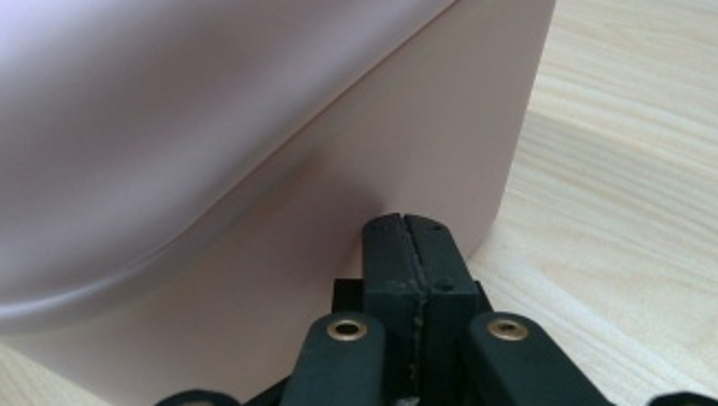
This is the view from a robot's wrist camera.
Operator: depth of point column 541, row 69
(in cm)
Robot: 27.9cm
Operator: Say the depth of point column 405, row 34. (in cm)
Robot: 7.4cm
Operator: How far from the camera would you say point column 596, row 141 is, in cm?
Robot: 23.8cm
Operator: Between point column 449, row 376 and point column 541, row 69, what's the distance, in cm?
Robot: 24.4cm
